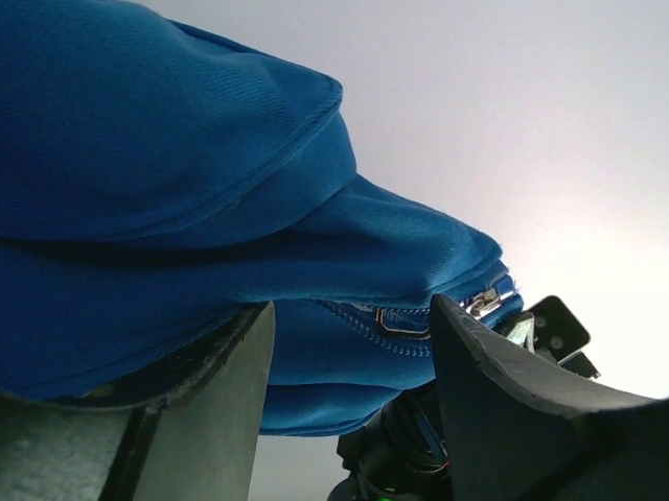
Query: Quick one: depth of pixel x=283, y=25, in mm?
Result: Around 463 mm.
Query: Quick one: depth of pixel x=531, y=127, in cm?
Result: About 52.5 cm from the camera.
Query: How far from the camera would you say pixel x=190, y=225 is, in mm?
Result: About 115 mm.
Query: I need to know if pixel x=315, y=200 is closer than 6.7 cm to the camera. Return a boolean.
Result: false
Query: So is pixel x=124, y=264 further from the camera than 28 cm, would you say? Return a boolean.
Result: false
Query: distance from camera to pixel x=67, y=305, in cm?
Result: Looks like 10.9 cm.
